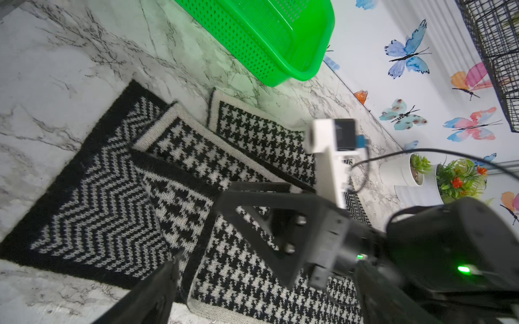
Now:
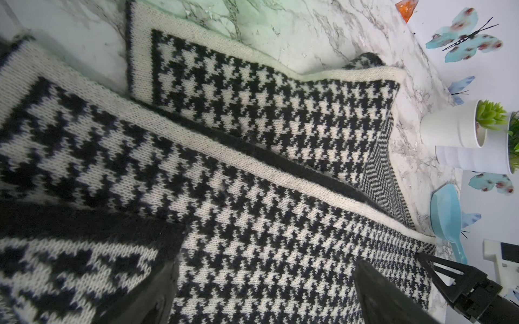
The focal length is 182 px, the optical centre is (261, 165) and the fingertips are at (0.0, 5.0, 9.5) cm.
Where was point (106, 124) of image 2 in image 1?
[198, 139]
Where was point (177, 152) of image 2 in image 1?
[226, 156]
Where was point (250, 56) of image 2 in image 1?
[264, 116]
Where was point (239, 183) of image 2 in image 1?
[254, 178]
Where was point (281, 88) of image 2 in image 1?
[280, 132]
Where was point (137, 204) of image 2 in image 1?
[205, 178]
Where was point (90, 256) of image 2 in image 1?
[187, 194]
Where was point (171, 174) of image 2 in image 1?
[222, 166]
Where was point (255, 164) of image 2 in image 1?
[264, 170]
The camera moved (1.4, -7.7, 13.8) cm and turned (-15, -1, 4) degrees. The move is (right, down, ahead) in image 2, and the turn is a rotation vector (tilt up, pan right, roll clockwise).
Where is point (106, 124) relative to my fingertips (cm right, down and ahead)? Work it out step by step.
In image 1: (198, 139)
Lens distortion: small
Corrected for the turn = (198, 139) rotated by (15, 1, -4) degrees = (194, 92)
Shift in x = 194 - 106 = 88 px
Pixels from centre = 194 - 261 = -67 px
Depth = (focal length * move right - pixels from centre * move ahead) / shift = (182 * 1.4 - (-67) * 13.8) / 88 = (254.8 - (-924.6)) / 88 = 1179.4 / 88 = 13.4 cm
Right of the camera: about -11.5 cm
Down from the camera: about -2.8 cm
Offset = (right, down, depth) - fingertips = (-11.5, -2.8, 13.4) - (0.0, 5.0, 9.5) = (-11.5, -7.8, 3.9) cm
Between the fingers? no
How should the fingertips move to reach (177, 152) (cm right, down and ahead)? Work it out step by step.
In image 1: (226, 156)
Lens distortion: small
Corrected for the turn = (226, 156) rotated by (15, 1, -4) degrees = (225, 109)
Shift in x = 225 - 177 = 48 px
Pixels from centre = 225 - 261 = -36 px
Depth = (focal length * move right - pixels from centre * move ahead) / shift = (182 * 1.4 - (-36) * 13.8) / 48 = (254.8 - (-496.8)) / 48 = 751.6 / 48 = 15.7 cm
Right of the camera = (x - centre x) * depth / focal length = (177 - 261) * 15.7 / 182 = -7.2 cm
Down from the camera = (y - centre y) * depth / focal length = (152 - 165) * 15.7 / 182 = -1.1 cm
Offset = (right, down, depth) - fingertips = (-7.2, -1.1, 15.7) - (0.0, 5.0, 9.5) = (-7.2, -6.1, 6.2) cm
Between the fingers? no
